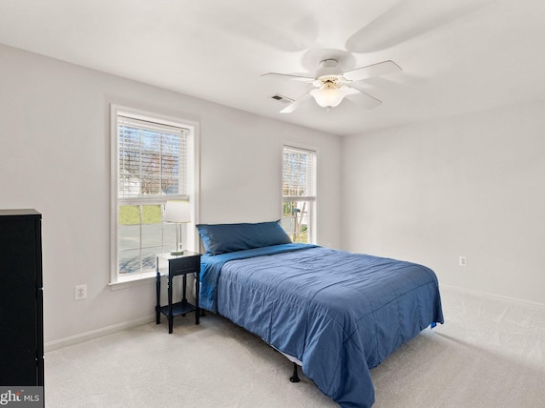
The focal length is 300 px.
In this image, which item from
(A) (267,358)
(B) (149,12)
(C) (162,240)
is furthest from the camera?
(C) (162,240)

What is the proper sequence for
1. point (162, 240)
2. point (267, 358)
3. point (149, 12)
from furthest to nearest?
point (162, 240)
point (267, 358)
point (149, 12)

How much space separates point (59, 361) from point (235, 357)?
1349mm

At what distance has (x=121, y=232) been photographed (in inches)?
122

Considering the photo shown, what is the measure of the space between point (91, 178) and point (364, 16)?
2583 millimetres

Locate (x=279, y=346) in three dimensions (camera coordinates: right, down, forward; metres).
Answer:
(0.05, 1.05, 2.23)

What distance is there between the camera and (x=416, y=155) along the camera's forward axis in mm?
4495

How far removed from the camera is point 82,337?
2726 mm

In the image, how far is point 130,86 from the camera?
119 inches

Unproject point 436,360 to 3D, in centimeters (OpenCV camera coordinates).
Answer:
(130, 125, 237)

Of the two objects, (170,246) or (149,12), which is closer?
(149,12)

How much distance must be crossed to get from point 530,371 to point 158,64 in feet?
12.6

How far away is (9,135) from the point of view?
7.95 feet

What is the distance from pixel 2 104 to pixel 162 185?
4.65 feet

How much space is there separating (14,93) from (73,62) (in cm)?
52

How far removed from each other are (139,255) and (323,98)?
2.41 meters

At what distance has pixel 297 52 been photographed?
7.86 ft

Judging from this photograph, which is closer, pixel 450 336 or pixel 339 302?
pixel 339 302

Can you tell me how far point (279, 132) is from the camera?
4464 millimetres

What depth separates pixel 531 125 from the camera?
349cm

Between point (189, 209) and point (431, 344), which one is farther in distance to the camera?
point (189, 209)

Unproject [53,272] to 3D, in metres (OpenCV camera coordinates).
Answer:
(-1.83, 0.57, 2.60)

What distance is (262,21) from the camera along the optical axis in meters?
2.02
